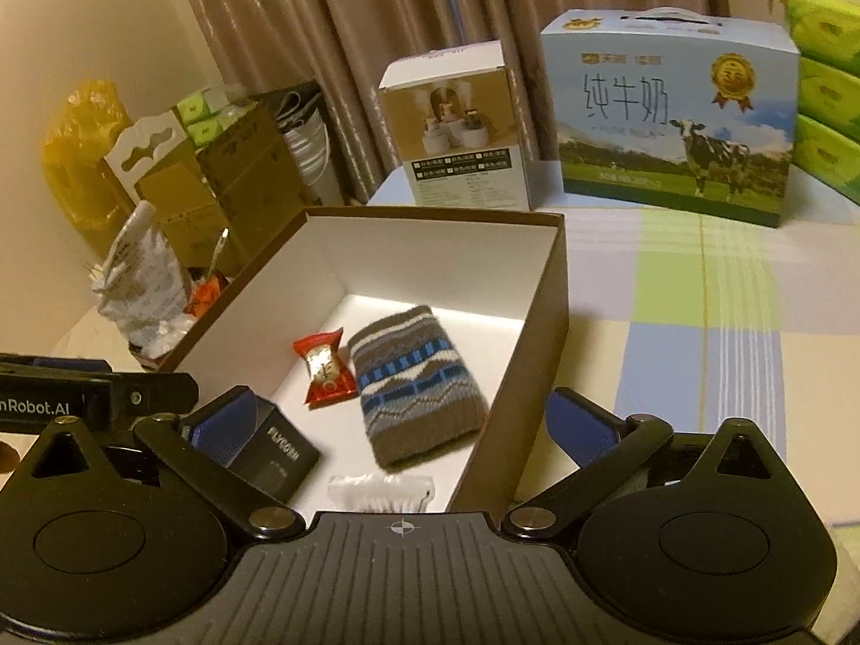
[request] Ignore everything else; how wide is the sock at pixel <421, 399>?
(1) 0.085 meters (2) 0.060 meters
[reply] (1) 0.085 meters
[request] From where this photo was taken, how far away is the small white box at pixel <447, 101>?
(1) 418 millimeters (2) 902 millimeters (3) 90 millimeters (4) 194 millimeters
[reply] (1) 418 millimeters
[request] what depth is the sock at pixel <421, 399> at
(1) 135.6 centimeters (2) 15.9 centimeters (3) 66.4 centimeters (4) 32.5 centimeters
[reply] (4) 32.5 centimeters
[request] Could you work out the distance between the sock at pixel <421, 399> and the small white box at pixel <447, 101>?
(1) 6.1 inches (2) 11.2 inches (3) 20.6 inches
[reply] (2) 11.2 inches
